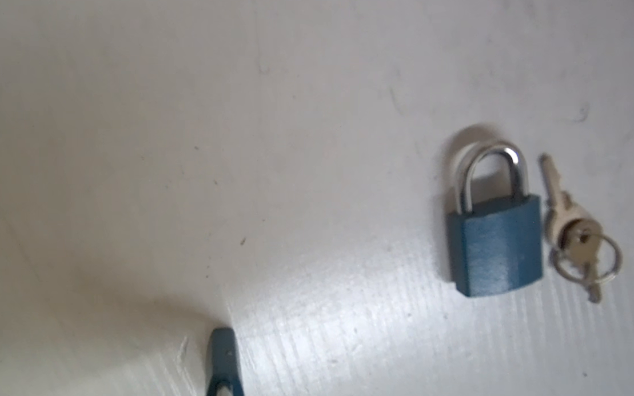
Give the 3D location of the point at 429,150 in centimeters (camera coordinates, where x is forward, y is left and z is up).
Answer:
(12.6, -3.1, 1.2)

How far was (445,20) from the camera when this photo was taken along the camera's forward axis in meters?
0.120

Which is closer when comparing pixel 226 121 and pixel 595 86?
pixel 226 121

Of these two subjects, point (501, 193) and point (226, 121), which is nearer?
point (226, 121)

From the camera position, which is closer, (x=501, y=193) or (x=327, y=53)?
(x=327, y=53)

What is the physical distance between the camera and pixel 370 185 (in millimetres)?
122

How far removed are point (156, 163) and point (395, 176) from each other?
0.071 m

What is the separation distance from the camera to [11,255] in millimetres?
96

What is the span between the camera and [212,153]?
108 millimetres

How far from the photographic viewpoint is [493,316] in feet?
0.466

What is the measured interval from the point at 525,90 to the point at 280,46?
73 millimetres

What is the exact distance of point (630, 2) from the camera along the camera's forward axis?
5.30 inches

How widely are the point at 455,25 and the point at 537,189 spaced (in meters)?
0.054

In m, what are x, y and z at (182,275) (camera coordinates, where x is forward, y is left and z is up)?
(0.111, 0.042, -0.022)

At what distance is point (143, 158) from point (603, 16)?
0.135 m

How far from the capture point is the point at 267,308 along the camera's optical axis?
4.71 inches

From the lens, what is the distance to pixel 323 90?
11.4 cm

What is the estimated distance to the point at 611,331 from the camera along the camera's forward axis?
0.156 metres

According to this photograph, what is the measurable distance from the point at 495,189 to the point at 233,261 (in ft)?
0.273

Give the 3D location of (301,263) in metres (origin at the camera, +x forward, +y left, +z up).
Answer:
(0.120, 0.006, -0.019)

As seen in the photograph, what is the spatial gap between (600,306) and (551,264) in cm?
2.5
